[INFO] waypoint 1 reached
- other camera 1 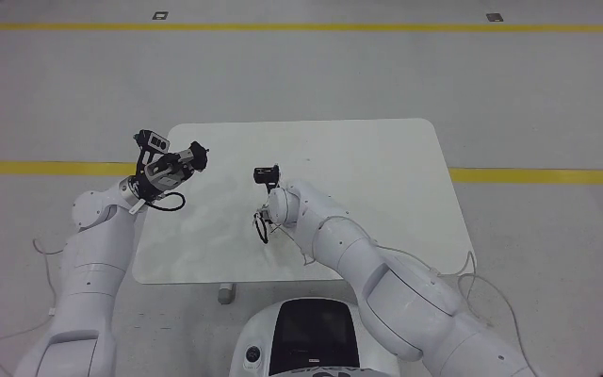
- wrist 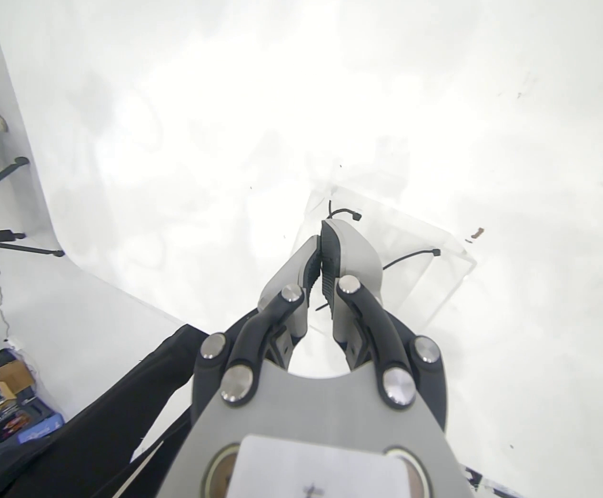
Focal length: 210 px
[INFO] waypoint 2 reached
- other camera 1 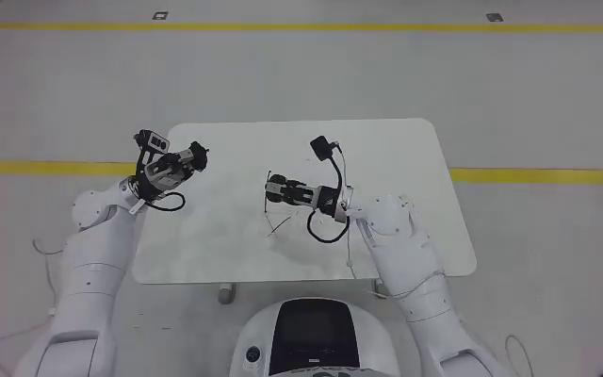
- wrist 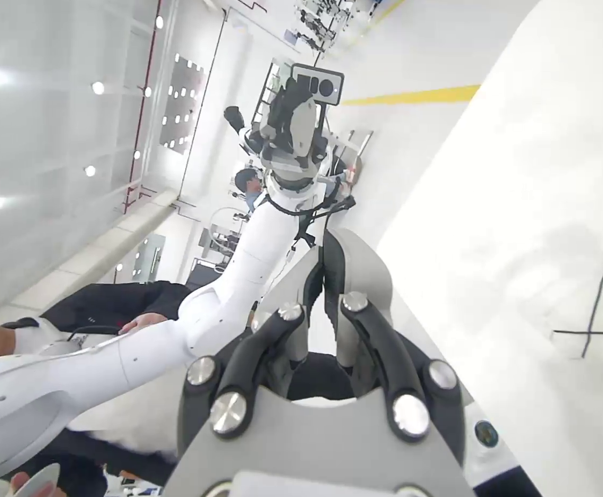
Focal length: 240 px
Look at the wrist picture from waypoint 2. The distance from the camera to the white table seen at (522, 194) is 30.9 centimeters.
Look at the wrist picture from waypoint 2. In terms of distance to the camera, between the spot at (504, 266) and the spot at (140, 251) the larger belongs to the spot at (140, 251).
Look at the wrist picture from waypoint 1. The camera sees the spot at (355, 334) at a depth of 8.0 centimeters.
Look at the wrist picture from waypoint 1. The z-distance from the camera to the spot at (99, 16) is 17.2 centimeters.
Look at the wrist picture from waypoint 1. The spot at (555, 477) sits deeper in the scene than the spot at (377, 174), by 3.1 centimeters.
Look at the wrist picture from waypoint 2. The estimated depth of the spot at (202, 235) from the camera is 785.4 centimeters.
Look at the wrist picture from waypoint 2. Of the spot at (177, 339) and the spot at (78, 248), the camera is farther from the spot at (78, 248).
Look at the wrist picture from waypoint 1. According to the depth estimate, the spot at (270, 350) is 7.4 centimeters from the camera.
